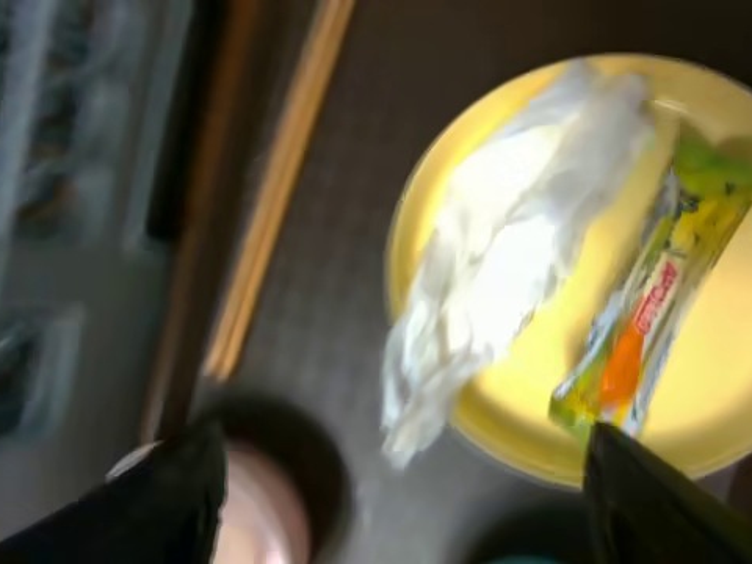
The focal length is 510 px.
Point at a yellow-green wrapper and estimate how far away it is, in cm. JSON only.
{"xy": [655, 298], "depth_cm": 22.3}
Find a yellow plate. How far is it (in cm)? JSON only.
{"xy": [751, 235], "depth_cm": 21.4}
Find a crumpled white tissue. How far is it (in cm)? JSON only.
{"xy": [506, 257], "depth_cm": 24.7}
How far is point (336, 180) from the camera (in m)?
0.274
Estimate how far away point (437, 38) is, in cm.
25.8
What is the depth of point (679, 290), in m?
0.220
